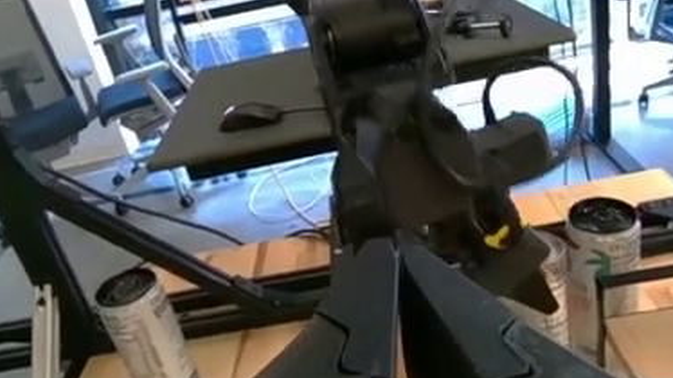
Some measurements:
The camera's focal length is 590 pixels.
Question: What's the spatial distance between pixel column 623, row 116 and pixel column 224, row 125, in mm? Just the number.
Answer: 2385

Question: What's the spatial distance between pixel column 76, row 110 and pixel column 466, row 9, in mm? Just the number.
Answer: 2431

Question: What's the spatial distance between pixel column 263, row 117 and pixel column 605, row 24, in mm? Just the number.
Answer: 1879

Question: Give me the range from the camera to pixel column 224, row 125. I need it in mm. Just the number.
Answer: 1110

Question: How far is pixel column 263, row 117 from where the picture was taken, in mm? Just the number.
Answer: 1094

